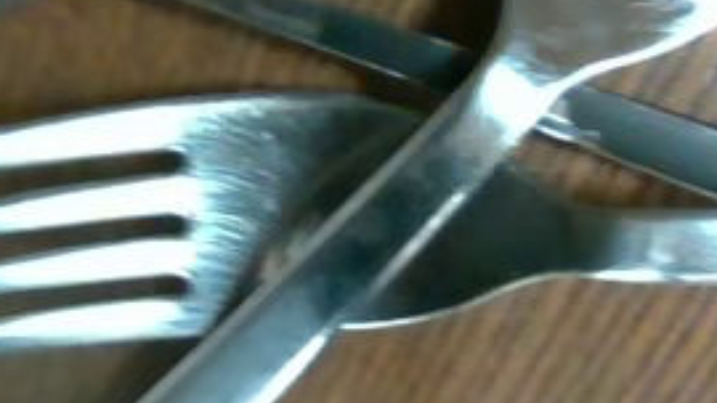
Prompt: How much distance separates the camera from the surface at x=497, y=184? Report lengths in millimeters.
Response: 92 mm

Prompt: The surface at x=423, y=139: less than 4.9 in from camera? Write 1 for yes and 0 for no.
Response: 1

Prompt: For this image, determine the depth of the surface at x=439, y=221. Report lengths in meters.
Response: 0.092 m

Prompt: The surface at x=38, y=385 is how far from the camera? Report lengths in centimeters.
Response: 9.8 cm

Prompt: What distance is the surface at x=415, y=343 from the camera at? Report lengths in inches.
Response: 3.9 in

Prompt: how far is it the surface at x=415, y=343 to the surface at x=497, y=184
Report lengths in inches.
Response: 0.8 in

